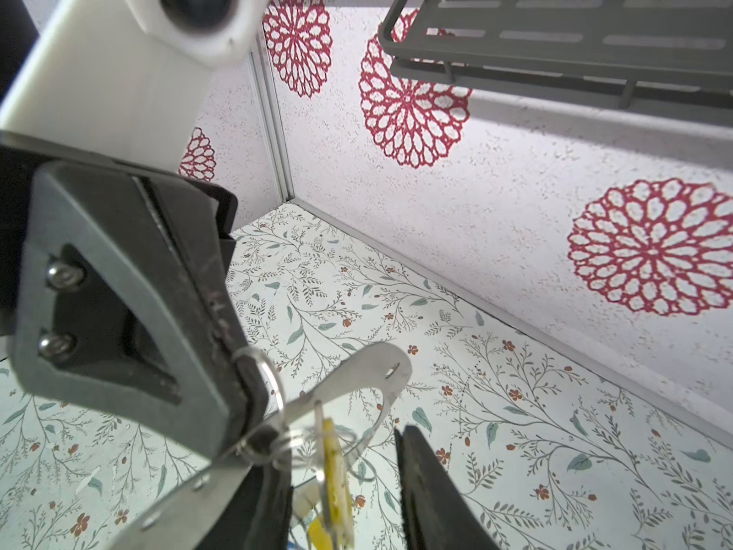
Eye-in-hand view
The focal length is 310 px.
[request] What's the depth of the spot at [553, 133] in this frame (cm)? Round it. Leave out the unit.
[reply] 39
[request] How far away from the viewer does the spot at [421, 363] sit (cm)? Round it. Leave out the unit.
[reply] 47
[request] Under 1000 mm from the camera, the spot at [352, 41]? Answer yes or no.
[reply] yes
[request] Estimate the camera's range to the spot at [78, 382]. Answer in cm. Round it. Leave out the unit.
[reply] 8
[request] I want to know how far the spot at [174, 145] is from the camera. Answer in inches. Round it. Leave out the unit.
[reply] 4
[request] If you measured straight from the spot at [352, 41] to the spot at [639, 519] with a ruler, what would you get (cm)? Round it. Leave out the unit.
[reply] 69
